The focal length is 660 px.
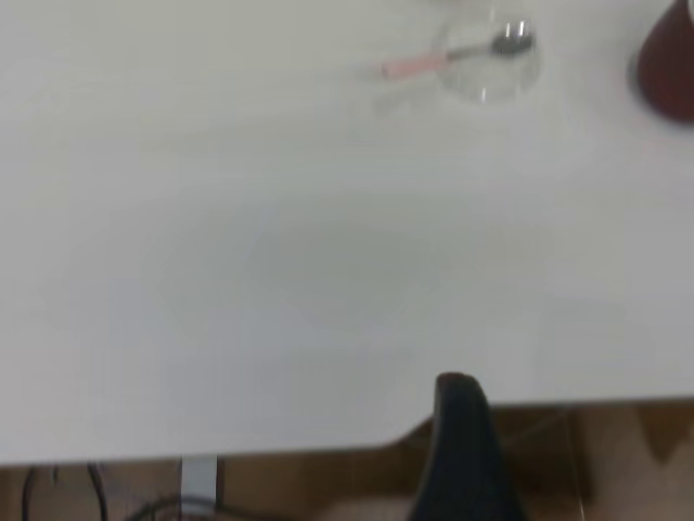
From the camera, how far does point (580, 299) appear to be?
482mm

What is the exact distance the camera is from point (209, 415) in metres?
0.449

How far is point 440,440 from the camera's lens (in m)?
0.101

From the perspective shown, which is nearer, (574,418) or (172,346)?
(172,346)

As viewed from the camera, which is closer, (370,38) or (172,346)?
(172,346)

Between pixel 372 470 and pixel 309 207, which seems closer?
pixel 309 207

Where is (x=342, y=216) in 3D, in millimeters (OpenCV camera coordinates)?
(-9, -39, 502)

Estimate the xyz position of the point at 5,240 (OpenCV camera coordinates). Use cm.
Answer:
(-25.4, -2.0, 48.9)

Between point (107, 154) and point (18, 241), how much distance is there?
9.1 centimetres

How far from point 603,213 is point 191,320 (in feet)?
1.035

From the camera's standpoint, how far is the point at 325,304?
478 mm

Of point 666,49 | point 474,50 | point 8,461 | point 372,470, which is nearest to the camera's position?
point 8,461

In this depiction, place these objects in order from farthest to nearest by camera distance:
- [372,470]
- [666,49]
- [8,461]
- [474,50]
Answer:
[372,470], [474,50], [666,49], [8,461]

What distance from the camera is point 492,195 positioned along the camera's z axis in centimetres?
50.9

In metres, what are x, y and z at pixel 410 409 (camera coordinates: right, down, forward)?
(0.038, 0.096, 0.453)

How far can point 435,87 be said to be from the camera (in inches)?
21.31

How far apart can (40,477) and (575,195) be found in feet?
3.403

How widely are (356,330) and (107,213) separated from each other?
0.205 meters

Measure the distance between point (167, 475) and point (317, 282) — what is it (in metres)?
0.802

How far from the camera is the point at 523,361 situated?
0.466 metres

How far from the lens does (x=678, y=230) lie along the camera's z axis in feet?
1.645

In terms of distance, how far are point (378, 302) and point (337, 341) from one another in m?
0.041

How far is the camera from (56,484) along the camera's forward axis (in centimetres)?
114.4
